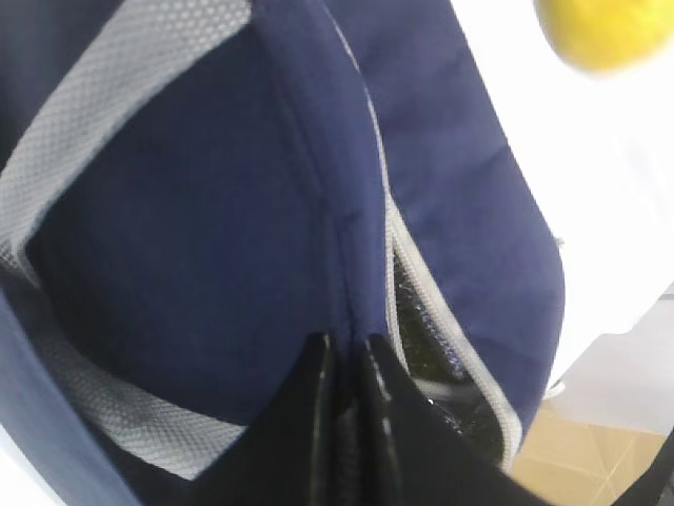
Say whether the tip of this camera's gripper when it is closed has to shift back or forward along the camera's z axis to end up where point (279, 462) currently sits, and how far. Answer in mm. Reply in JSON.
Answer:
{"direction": "back", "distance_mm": 50}

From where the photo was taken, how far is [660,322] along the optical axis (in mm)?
1078

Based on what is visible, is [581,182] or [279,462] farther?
[581,182]

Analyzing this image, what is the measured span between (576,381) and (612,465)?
56.6 centimetres

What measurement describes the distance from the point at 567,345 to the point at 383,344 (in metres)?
0.42

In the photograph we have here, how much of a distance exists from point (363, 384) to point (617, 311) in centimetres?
51.4

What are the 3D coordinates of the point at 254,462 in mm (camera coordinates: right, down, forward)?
(-11, 30, 70)

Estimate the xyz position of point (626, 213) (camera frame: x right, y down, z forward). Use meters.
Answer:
(0.308, -0.024, 0.558)

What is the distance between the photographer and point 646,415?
1221mm

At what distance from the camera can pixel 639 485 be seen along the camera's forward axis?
588 millimetres

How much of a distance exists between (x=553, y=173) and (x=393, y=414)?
452 millimetres

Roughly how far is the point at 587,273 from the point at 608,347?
84.9 cm

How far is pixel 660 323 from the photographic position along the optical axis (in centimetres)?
107.9

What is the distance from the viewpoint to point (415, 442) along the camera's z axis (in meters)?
0.07

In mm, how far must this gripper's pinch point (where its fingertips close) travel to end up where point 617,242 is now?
511

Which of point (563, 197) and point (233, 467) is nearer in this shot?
point (233, 467)

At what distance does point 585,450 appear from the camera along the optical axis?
1.61 m

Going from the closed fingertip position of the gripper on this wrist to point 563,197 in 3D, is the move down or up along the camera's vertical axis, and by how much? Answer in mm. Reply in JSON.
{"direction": "up", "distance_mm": 72}

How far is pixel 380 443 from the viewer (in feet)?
0.25

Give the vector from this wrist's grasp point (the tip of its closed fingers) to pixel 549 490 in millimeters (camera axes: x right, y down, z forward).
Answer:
(601, 689, 1369)

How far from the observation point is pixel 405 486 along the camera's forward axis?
6.4cm

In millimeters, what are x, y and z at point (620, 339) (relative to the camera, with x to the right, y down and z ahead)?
(640, 234, 1180)

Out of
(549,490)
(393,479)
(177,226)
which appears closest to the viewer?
(393,479)

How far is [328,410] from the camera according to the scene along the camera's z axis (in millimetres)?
88

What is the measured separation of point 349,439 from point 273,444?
2.6cm

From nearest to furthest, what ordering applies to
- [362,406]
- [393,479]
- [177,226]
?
[393,479]
[362,406]
[177,226]

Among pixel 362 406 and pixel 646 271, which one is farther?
pixel 646 271
